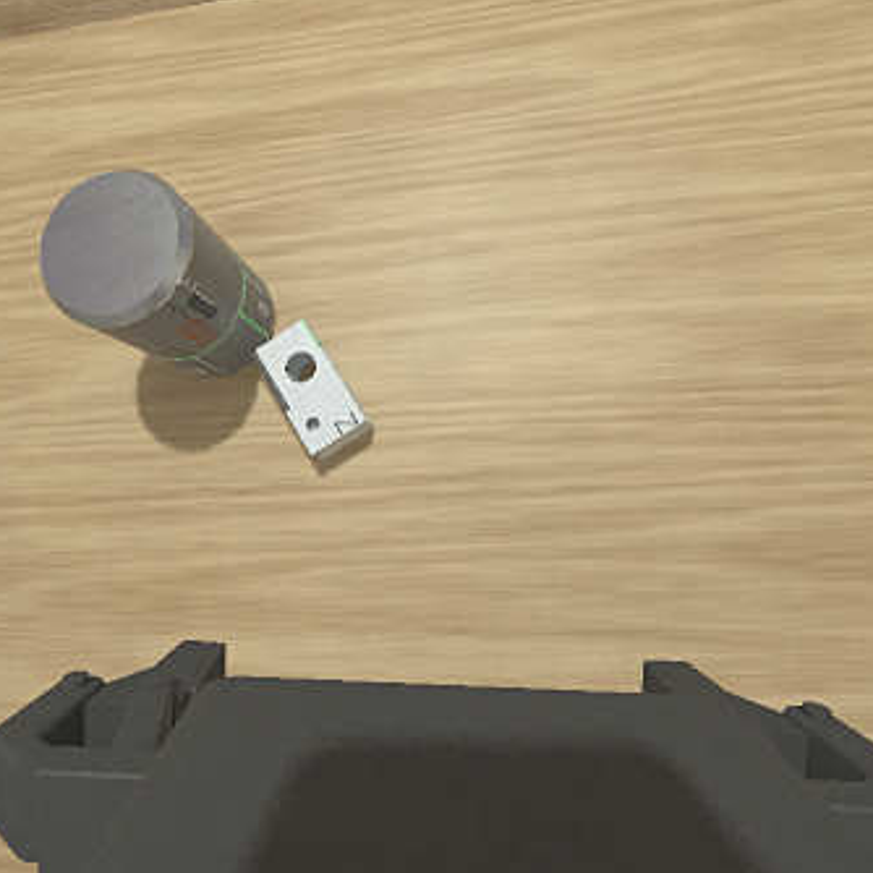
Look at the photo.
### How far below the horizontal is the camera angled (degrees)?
82 deg

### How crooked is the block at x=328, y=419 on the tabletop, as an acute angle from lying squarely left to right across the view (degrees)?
57 deg

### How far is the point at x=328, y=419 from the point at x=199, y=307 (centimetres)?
9 cm

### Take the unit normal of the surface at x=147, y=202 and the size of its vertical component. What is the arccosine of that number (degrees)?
0 deg

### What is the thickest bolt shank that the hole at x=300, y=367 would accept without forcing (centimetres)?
2 cm

